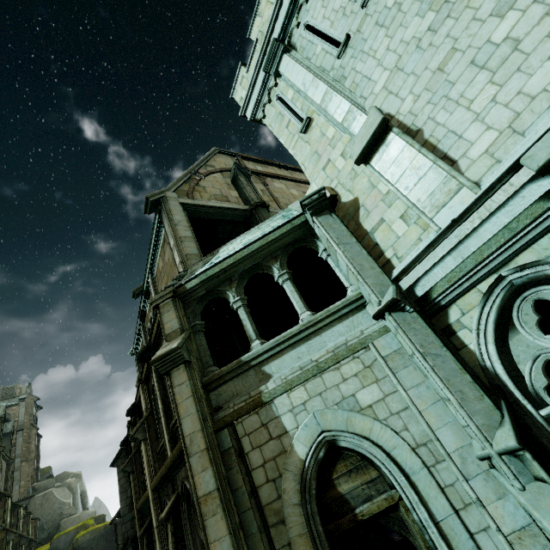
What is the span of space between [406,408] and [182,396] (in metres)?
4.37

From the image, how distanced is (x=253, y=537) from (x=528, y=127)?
7740mm

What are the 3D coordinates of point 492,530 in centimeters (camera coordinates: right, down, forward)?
(311, 365, 393)

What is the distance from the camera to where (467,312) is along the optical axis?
479cm

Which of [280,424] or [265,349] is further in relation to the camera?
[265,349]

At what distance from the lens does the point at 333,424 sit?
5047 millimetres

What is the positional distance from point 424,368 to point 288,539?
3.70 meters

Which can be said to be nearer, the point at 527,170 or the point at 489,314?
the point at 527,170

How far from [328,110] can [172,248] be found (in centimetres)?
708

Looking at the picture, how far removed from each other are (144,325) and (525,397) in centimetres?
1703

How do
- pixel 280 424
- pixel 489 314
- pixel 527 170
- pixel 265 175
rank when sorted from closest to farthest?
pixel 527 170
pixel 489 314
pixel 280 424
pixel 265 175

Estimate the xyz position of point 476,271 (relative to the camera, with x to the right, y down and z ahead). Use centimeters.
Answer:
(332, -5, 454)

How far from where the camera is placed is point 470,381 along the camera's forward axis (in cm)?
439

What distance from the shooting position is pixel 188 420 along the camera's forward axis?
5527 mm

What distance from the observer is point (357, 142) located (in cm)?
625

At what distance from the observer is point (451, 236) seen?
15.1ft

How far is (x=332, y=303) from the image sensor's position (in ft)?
34.8

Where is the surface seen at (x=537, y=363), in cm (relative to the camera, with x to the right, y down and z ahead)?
(408, 138, 428)

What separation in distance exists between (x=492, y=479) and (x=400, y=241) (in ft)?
13.5

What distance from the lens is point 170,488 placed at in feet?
24.3

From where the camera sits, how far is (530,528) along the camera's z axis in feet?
12.5

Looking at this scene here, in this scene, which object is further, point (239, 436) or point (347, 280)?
point (347, 280)

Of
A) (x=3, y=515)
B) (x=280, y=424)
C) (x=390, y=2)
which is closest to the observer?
(x=280, y=424)
